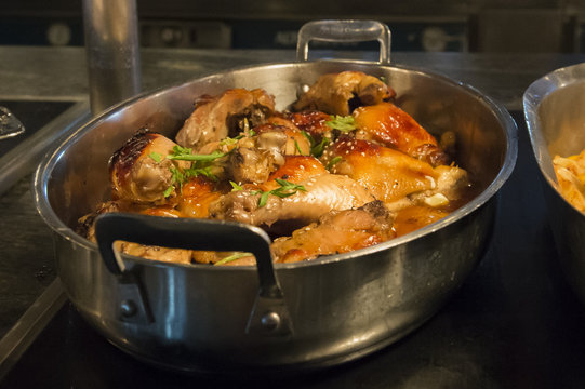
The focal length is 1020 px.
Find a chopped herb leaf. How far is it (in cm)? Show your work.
Position in the image: (191, 157)
Endpoints: (167, 156), (224, 156)
Size in pixels = 224 - 167 = 57 px
Real size ≈ 4.7 cm
Distance from the camera = focal length × real size / size in pixels = 1020 × 4.7 / 57 = 84.1 cm
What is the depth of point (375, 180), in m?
0.855
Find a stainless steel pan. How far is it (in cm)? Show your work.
Position in the image: (265, 291)
Endpoints: (61, 275), (502, 184)
Size in pixels = √((502 - 61)² + (275 - 184)²) = 450 px
Real size ≈ 29.7 cm
Distance from the camera = focal length × real size / size in pixels = 1020 × 29.7 / 450 = 67.3 cm
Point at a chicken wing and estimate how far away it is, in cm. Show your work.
Position in the image: (292, 202)
Endpoints: (210, 213), (368, 191)
Size in pixels = √((368 - 210)² + (213 - 191)²) = 160 px
Real size ≈ 12.1 cm
Distance from the camera = focal length × real size / size in pixels = 1020 × 12.1 / 160 = 77.1 cm
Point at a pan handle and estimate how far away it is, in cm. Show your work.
Position in the image: (199, 239)
Endpoints: (97, 217), (281, 291)
Size in pixels = √((281 - 97)² + (291 - 217)²) = 198 px
Real size ≈ 12.0 cm
Distance from the camera = focal length × real size / size in pixels = 1020 × 12.0 / 198 = 61.8 cm
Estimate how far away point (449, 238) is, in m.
0.694
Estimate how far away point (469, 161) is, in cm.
93.9
